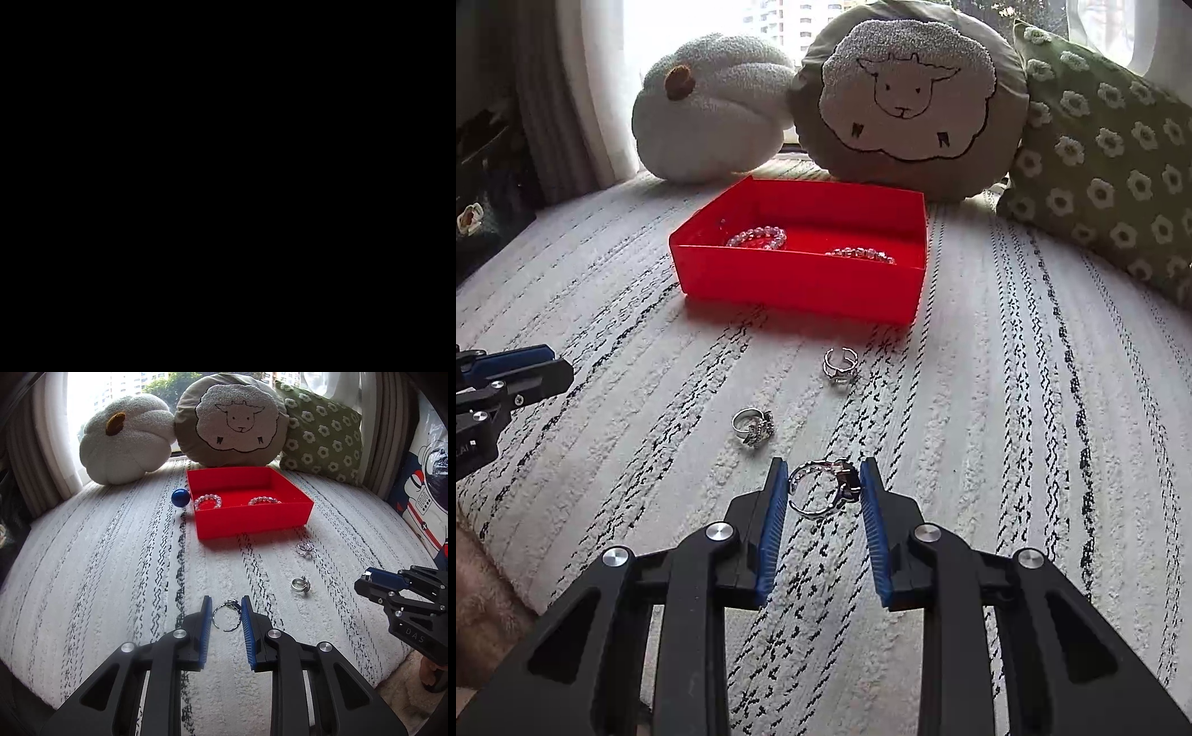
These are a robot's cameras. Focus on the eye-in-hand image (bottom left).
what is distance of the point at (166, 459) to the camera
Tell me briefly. The point at (166, 459) sits 45.5 centimetres from the camera.
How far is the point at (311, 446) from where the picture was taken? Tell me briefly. From the viewpoint of this photo, the point at (311, 446) is 43.4 centimetres away.
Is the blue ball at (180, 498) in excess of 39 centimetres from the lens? No
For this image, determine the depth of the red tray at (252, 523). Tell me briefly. The estimated depth of the red tray at (252, 523) from the camera is 25.4 centimetres.
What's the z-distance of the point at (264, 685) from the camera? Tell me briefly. The estimated depth of the point at (264, 685) from the camera is 12.6 centimetres.
